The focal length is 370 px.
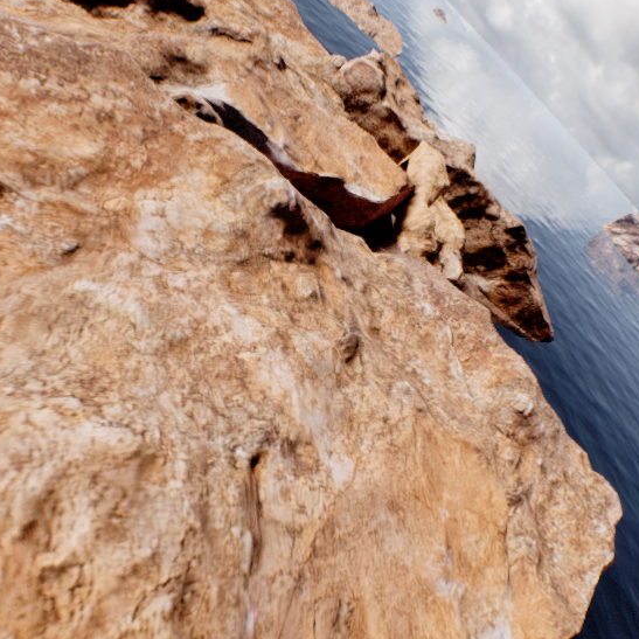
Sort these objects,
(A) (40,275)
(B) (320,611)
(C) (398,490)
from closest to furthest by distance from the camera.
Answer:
1. (B) (320,611)
2. (A) (40,275)
3. (C) (398,490)

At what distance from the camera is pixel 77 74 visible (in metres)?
17.7

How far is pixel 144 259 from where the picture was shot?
636 inches

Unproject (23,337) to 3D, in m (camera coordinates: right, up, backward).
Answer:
(-9.41, -0.56, -11.86)

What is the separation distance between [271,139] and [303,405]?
66.0 ft

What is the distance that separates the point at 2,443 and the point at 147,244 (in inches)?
398

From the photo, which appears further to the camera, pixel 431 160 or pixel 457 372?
pixel 431 160

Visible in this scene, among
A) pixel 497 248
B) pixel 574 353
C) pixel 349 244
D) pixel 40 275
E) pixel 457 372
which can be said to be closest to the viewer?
pixel 40 275

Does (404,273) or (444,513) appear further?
(404,273)

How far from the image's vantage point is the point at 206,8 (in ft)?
102

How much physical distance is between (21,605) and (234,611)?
4903 mm

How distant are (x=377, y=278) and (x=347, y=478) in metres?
16.6

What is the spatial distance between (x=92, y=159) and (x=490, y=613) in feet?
86.8

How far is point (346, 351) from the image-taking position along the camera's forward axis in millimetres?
19962

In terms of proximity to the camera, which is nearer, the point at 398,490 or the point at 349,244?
the point at 398,490

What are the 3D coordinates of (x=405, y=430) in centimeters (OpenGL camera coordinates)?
(404, -518, -1741)

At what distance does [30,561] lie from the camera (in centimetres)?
800

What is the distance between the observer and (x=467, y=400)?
23.2 m

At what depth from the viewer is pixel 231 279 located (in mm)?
18656

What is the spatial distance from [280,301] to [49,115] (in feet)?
42.4

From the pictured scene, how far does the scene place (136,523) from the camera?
934 centimetres

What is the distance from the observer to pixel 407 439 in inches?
673

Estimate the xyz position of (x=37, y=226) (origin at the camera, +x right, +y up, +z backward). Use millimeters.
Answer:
(-10699, 3551, -14205)
